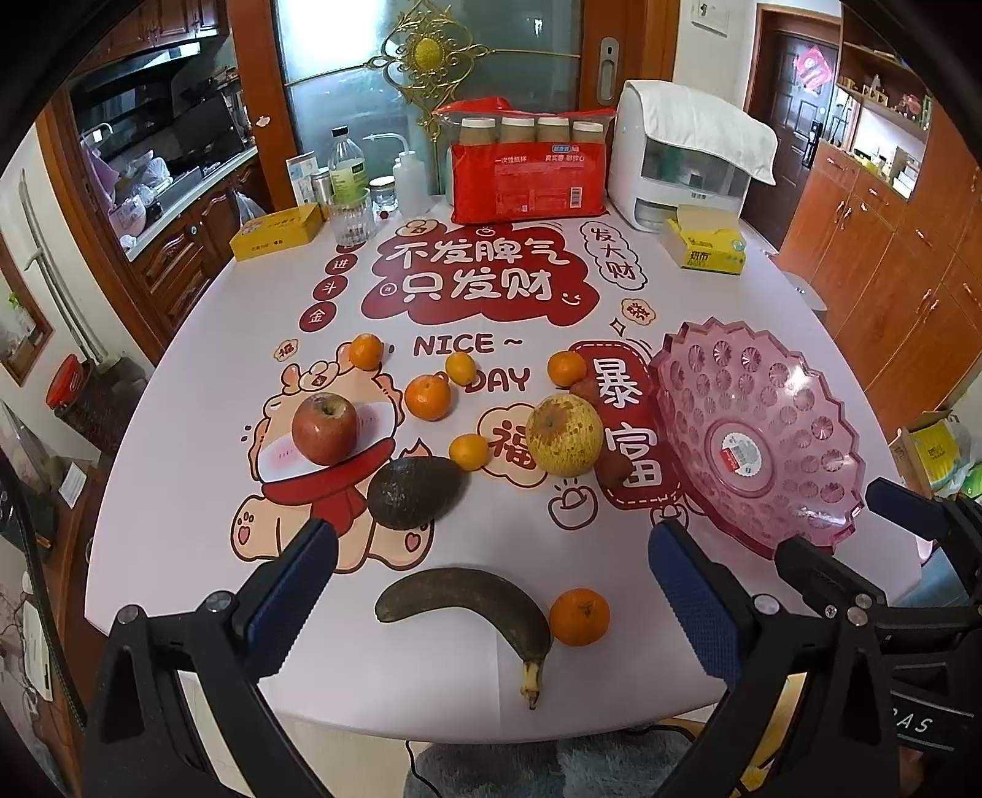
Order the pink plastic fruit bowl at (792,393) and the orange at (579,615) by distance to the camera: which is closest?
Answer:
The orange
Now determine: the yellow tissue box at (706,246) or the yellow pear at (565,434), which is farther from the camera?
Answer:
The yellow tissue box
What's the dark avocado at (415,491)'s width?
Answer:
5.7 centimetres
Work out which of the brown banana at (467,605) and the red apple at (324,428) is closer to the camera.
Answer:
The brown banana
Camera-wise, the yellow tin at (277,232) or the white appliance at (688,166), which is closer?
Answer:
The white appliance
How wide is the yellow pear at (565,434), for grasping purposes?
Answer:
6.5 centimetres
